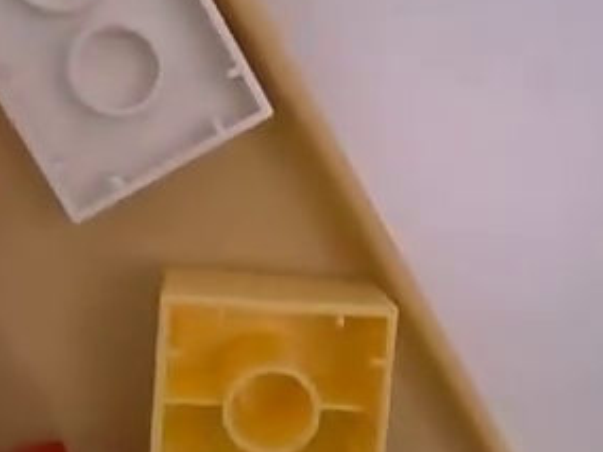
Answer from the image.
Taking depth into account, the yellow block @ (x=266, y=450) and the point at (x=487, y=64) are 7.1 cm apart.
The yellow block @ (x=266, y=450) has a depth from the camera of 11.0 cm.
The estimated depth of the point at (x=15, y=279) from the camera is 12.8 cm.
The 3D distance between the point at (x=294, y=363) and the point at (x=15, y=279) comes to 4.6 cm.
The camera is separated from the point at (x=119, y=319) by 13.0 cm.
